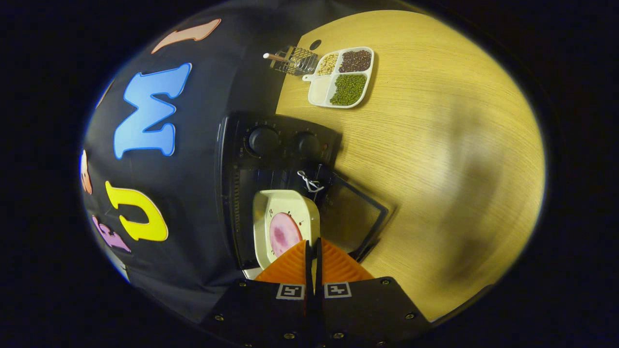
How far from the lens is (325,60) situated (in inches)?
10.07

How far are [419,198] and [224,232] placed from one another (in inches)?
11.83

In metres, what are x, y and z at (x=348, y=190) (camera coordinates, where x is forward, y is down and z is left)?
(0.221, 0.027, -0.058)

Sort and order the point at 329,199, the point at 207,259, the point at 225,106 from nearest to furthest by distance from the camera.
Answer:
the point at 329,199 → the point at 225,106 → the point at 207,259

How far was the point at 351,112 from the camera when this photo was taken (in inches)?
9.64

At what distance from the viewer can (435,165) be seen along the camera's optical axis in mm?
145

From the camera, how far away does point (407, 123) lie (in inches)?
6.65

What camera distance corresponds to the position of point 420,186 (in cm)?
16.3

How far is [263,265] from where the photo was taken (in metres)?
0.212

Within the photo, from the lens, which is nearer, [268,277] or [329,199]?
[268,277]

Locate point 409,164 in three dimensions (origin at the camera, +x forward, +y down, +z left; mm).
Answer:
(175, -15, -132)

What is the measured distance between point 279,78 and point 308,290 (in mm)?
580

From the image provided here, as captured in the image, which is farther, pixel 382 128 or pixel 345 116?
pixel 345 116

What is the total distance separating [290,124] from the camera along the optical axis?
0.195 m

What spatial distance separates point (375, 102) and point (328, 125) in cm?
11.0

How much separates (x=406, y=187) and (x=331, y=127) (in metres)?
0.185

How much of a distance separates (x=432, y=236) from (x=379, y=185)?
0.119 m

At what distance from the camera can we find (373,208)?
7.42 inches

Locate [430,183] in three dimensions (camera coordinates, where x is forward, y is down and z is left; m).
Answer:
(0.151, 0.013, -0.152)

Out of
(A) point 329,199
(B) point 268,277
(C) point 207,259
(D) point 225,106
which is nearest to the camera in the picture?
(B) point 268,277

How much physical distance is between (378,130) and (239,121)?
190mm

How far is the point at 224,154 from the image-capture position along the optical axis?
0.160 metres

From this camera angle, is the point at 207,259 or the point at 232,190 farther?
the point at 207,259
